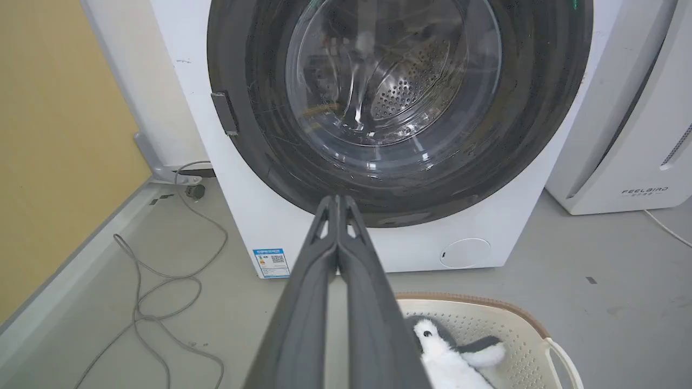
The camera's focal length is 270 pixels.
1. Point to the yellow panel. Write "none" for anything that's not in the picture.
(59, 135)
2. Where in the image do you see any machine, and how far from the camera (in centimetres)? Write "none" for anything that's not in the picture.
(411, 246), 58.4 cm
